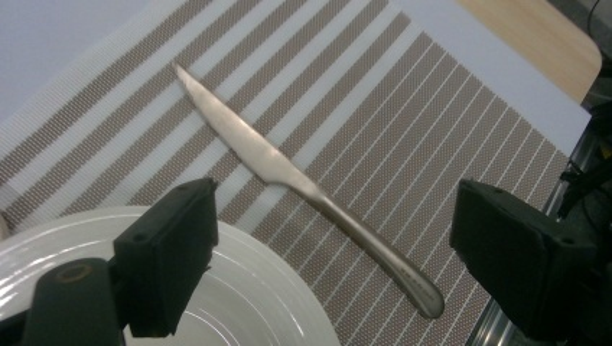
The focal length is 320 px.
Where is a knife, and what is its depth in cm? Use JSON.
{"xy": [261, 157], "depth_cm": 21.1}
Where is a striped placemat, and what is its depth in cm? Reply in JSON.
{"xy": [329, 71], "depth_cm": 23.3}
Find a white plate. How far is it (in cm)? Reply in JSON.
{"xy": [253, 306], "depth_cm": 17.6}
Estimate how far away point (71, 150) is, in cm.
19.7
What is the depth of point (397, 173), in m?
0.227
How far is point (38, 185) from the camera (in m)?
0.190
